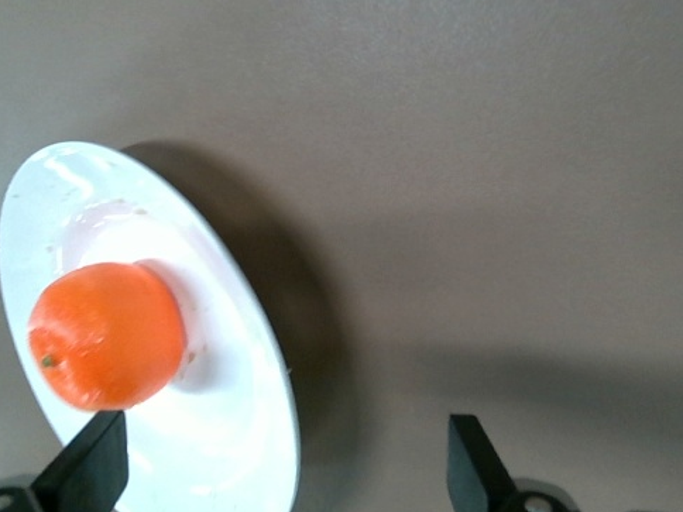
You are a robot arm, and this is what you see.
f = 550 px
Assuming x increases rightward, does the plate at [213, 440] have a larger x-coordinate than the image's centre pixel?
No.
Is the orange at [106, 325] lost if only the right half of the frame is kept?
Yes.
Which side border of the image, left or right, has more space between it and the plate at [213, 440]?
Right.
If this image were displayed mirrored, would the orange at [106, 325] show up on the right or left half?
Right.
